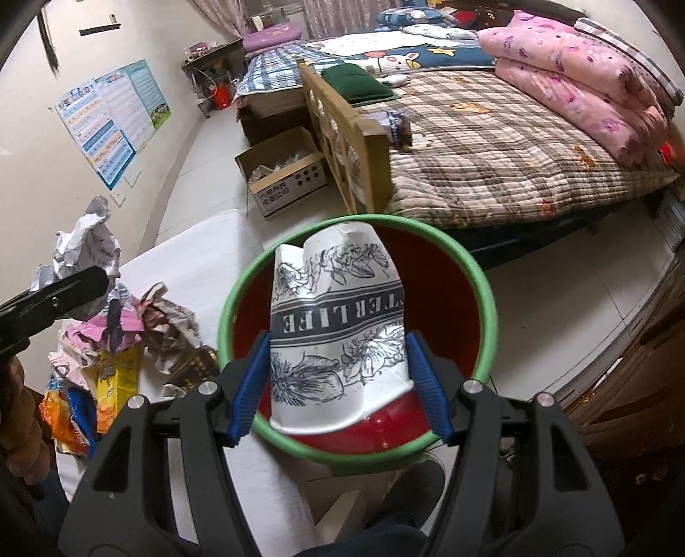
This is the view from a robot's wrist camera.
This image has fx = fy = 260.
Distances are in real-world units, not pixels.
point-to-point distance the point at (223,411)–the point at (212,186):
1.5 m.
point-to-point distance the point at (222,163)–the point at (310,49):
0.9 m.
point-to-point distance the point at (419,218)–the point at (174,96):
2.5 m.
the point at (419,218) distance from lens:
0.3 m.
